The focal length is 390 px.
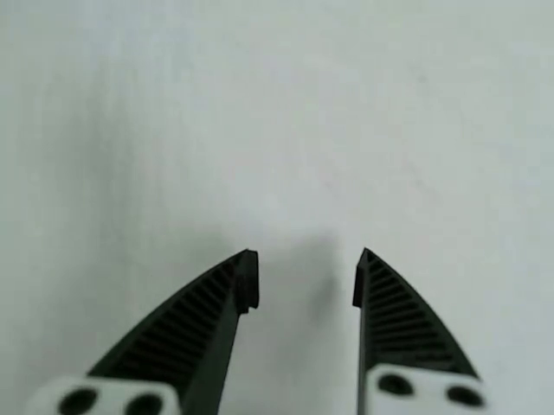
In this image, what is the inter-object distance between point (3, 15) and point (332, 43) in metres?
0.15

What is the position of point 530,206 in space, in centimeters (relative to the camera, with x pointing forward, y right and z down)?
(13.0, 8.4, 0.0)

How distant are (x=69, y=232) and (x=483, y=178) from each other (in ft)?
0.52

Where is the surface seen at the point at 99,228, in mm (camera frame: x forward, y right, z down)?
(158, -71, 9)

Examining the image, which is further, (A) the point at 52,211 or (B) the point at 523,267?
(A) the point at 52,211

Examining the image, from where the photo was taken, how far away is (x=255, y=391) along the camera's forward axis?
0.14m

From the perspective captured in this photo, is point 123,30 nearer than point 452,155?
No

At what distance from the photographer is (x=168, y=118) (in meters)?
0.16

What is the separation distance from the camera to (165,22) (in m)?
0.16

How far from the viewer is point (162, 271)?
0.15 meters

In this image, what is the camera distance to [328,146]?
14.4 centimetres

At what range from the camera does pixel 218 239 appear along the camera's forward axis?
0.15m

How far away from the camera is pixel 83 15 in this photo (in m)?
0.17

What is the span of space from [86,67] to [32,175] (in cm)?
5.2

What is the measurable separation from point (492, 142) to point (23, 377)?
200 mm

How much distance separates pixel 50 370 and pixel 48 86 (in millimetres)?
120

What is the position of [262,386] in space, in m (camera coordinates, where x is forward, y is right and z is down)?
(0.139, -0.005, 0.063)

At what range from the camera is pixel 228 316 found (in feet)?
0.35

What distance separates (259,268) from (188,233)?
3.1 cm

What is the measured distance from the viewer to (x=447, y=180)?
135mm
